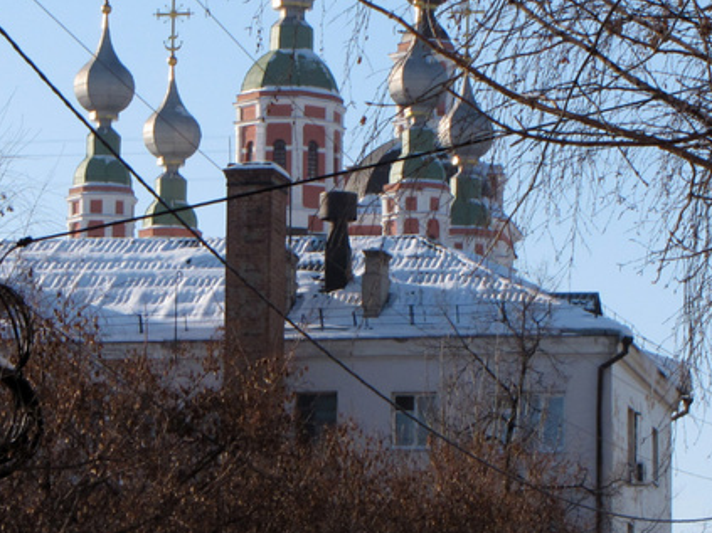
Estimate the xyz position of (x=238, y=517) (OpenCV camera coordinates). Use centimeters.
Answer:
(-85, 181, 2759)

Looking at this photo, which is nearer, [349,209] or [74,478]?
[74,478]

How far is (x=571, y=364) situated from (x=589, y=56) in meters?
46.9

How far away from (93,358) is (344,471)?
10.7 ft

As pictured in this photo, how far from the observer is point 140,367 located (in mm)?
31144

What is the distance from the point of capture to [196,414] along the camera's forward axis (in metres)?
30.6

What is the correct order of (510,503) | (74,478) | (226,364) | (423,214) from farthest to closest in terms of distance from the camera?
(226,364) → (510,503) → (74,478) → (423,214)

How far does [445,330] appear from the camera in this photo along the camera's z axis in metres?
58.3

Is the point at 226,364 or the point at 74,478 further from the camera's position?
the point at 226,364

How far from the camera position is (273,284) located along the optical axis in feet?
187

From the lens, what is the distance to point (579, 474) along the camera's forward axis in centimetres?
5452

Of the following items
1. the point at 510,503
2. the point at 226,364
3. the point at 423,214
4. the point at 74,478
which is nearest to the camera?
the point at 423,214

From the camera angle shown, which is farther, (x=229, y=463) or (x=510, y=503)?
(x=510, y=503)

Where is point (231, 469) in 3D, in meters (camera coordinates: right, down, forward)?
(-0.90, 1.46, 27.48)

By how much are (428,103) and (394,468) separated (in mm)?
28158

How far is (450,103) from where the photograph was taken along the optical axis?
1137cm

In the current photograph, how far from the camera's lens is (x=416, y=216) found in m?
15.0

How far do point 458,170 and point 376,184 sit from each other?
5524 millimetres

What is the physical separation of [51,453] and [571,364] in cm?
3276

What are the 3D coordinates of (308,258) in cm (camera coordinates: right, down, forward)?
(-79, -14, 6447)

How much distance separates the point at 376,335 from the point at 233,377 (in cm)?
2480

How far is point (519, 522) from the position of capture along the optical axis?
36.9 m

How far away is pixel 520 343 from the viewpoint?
54788 mm
